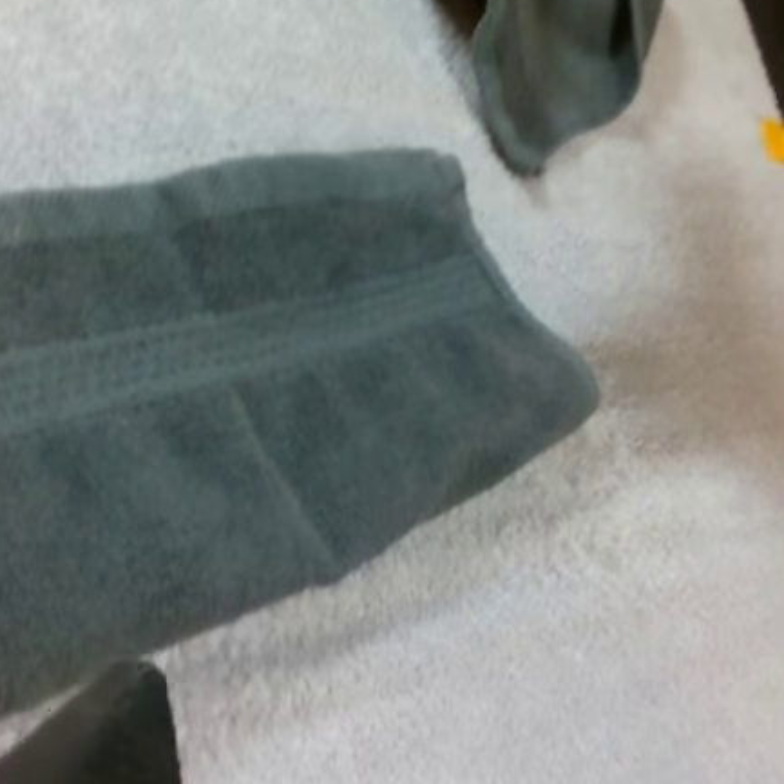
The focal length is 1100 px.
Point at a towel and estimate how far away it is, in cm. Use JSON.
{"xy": [156, 408], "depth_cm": 33.0}
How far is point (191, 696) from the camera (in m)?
0.31
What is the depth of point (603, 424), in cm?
47.4
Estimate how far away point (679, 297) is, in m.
0.54
